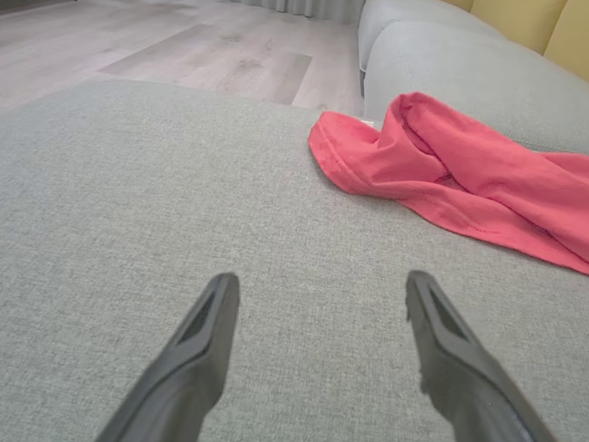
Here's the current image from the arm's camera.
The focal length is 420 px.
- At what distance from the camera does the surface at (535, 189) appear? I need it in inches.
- About 11.4 inches.
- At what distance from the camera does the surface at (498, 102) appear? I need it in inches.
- About 27.7 inches.
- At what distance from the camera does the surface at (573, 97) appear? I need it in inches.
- About 31.8 inches.
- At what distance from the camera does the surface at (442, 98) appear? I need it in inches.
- About 28.2 inches.
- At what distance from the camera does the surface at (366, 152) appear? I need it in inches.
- About 11.7 inches.
